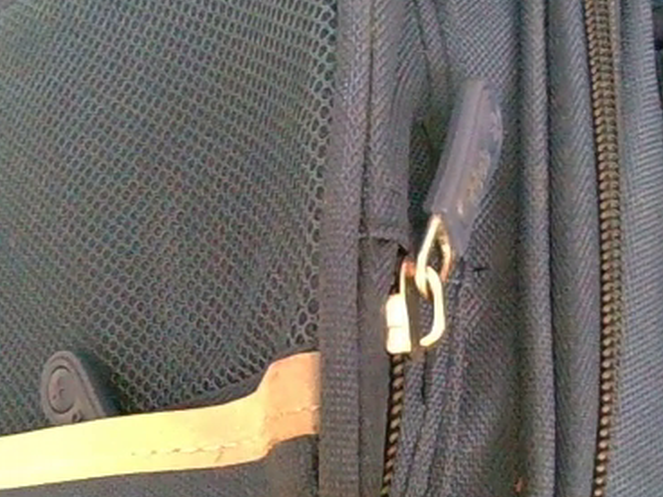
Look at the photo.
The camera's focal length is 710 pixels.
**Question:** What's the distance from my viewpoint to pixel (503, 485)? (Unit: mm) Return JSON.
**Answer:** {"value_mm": 112}

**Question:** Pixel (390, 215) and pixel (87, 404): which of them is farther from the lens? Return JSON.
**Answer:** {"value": "pixel (87, 404)"}

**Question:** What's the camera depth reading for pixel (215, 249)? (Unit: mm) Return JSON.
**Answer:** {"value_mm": 110}

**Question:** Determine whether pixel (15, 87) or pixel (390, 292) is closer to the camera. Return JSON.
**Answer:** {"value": "pixel (390, 292)"}

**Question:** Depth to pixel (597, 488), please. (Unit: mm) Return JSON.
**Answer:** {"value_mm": 109}

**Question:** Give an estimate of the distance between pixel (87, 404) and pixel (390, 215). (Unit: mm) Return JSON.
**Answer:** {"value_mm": 62}

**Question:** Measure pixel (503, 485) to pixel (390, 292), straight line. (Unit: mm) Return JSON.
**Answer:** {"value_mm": 41}

